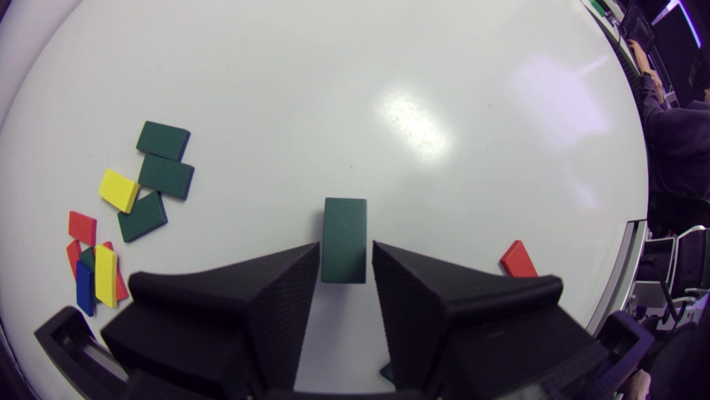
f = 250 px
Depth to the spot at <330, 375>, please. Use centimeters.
It's about 12.3 centimeters away.

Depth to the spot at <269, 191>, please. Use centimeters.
It's about 13.9 centimeters away.

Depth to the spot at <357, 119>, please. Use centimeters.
It's about 15.1 centimeters away.

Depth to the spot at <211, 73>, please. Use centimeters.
It's about 14.8 centimeters away.

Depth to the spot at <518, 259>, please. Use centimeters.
It's about 14.0 centimeters away.

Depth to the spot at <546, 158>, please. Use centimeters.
It's about 16.3 centimeters away.

